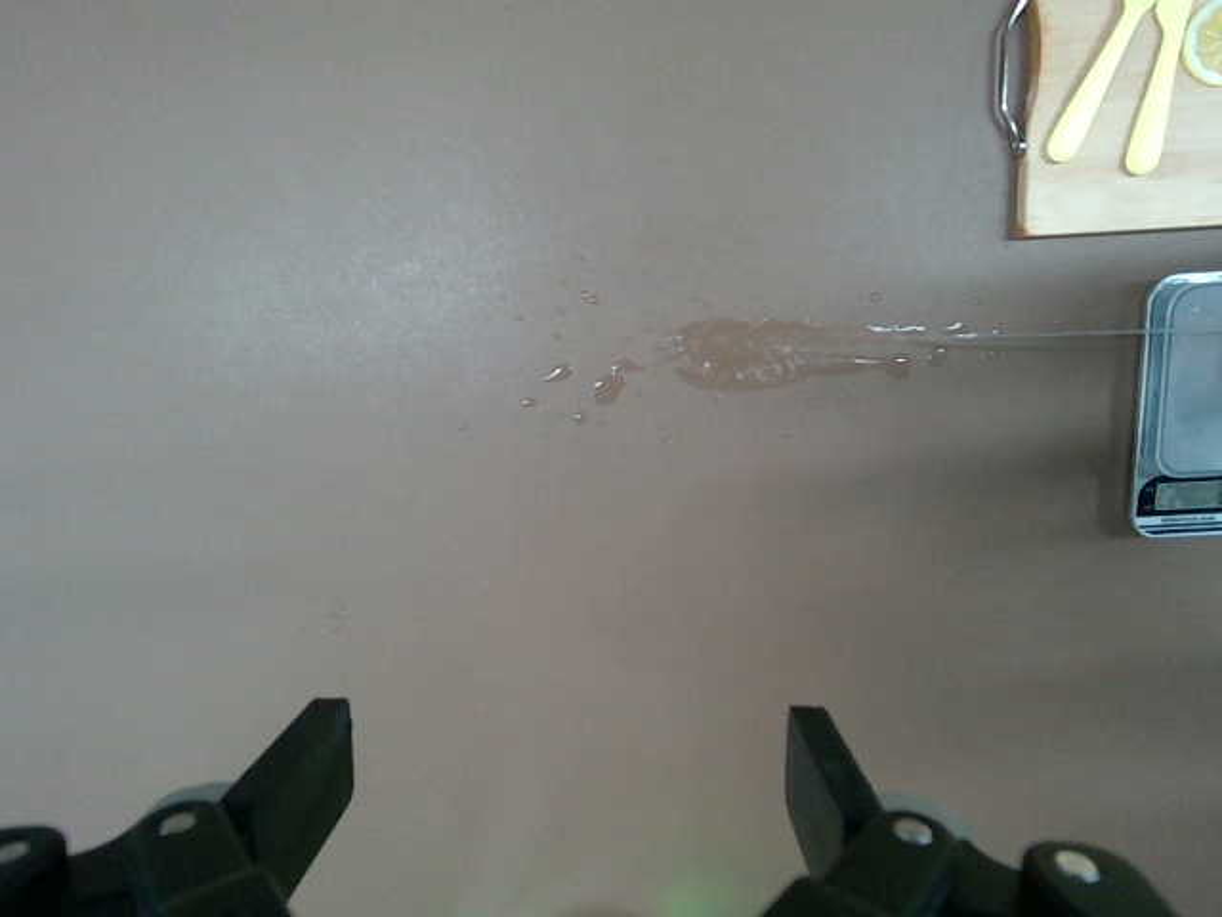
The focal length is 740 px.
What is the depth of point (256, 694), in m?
0.65
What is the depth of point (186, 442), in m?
0.61
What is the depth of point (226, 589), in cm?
63.3
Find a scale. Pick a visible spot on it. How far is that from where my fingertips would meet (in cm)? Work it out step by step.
Where the fingertips would meet: pixel (570, 746), depth ≈ 16.4 cm
Scale: pixel (1177, 449), depth ≈ 55.1 cm
Ahead = object depth - fingertip depth = 55.1 - 16.4 = 38.7 cm
Right of the fingertips ≈ 43.1 cm
Down from the fingertips ≈ -7.5 cm
Straight-line distance = √(ahead² + right² + down²) = √(38.7² + 43.1² + (-7.5)²) = 58.4 cm
